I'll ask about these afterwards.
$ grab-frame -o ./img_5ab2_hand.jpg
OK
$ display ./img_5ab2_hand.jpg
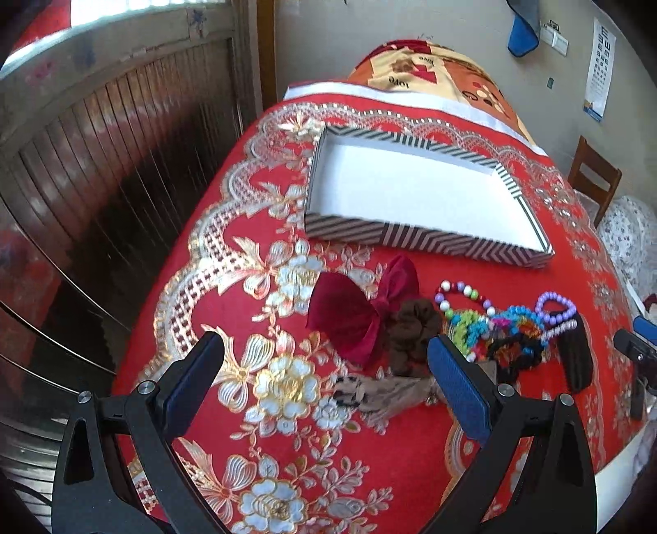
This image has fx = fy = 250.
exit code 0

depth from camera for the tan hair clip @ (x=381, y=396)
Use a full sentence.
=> The tan hair clip @ (x=381, y=396) sits 15.5 cm from the camera.
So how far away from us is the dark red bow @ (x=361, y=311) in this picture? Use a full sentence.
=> The scene depth at the dark red bow @ (x=361, y=311) is 19.5 cm.
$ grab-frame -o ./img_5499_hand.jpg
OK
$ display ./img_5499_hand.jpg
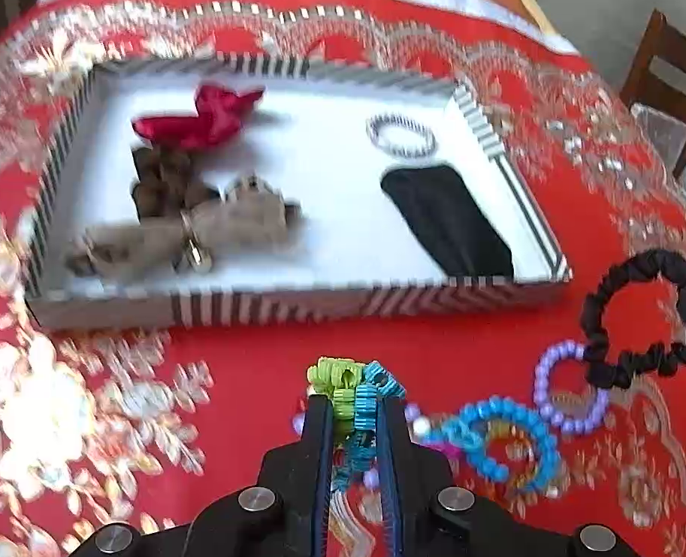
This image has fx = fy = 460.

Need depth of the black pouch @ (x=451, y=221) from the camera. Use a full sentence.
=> Along the camera's viewing axis, the black pouch @ (x=451, y=221) is 29.8 cm out.
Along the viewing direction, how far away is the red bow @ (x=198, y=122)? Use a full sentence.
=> The depth of the red bow @ (x=198, y=122) is 29.3 cm.
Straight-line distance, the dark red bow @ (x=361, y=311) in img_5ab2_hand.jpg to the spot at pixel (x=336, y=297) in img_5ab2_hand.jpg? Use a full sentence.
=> The actual distance between the dark red bow @ (x=361, y=311) in img_5ab2_hand.jpg and the spot at pixel (x=336, y=297) in img_5ab2_hand.jpg is close to 2.5 cm.
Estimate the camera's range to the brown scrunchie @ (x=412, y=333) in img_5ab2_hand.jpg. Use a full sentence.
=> As far as I can tell, the brown scrunchie @ (x=412, y=333) in img_5ab2_hand.jpg is 17.8 cm from the camera.
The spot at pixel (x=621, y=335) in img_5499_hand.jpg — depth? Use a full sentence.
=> The distance from the camera to the spot at pixel (x=621, y=335) in img_5499_hand.jpg is 32.1 cm.
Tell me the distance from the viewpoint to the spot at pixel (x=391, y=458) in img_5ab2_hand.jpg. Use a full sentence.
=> The depth of the spot at pixel (x=391, y=458) in img_5ab2_hand.jpg is 14.9 cm.
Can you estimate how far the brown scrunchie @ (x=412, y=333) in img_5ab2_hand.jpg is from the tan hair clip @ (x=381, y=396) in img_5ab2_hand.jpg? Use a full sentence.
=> From the tan hair clip @ (x=381, y=396) in img_5ab2_hand.jpg to the brown scrunchie @ (x=412, y=333) in img_5ab2_hand.jpg it is 5.3 cm.
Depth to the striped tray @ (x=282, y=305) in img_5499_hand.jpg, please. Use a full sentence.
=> The depth of the striped tray @ (x=282, y=305) in img_5499_hand.jpg is 23.7 cm.
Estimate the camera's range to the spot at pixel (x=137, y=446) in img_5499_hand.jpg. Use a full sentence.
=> Along the camera's viewing axis, the spot at pixel (x=137, y=446) in img_5499_hand.jpg is 19.9 cm out.
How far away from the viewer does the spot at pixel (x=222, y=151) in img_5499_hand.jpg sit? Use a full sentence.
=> Looking through the camera, the spot at pixel (x=222, y=151) in img_5499_hand.jpg is about 32.0 cm away.
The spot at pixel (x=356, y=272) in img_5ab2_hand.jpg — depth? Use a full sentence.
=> The distance from the camera to the spot at pixel (x=356, y=272) in img_5ab2_hand.jpg is 24.5 cm.
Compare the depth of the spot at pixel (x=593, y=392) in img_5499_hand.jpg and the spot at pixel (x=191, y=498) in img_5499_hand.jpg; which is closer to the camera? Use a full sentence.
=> When the spot at pixel (x=593, y=392) in img_5499_hand.jpg and the spot at pixel (x=191, y=498) in img_5499_hand.jpg are compared by distance to the camera, the closer is the spot at pixel (x=191, y=498) in img_5499_hand.jpg.
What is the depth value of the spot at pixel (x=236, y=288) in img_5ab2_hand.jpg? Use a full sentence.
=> The spot at pixel (x=236, y=288) in img_5ab2_hand.jpg sits 22.9 cm from the camera.
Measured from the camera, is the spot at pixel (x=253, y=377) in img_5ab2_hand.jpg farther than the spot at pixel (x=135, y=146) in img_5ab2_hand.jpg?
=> no
